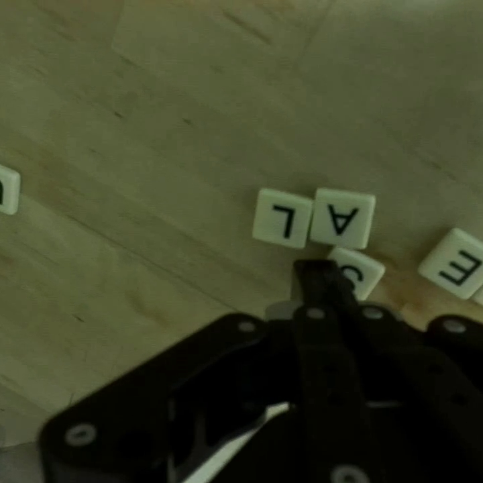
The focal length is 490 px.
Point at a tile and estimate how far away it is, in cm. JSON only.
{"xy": [463, 262], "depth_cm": 15.8}
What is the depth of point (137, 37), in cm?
15.5
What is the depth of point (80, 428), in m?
0.086
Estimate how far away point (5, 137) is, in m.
0.186
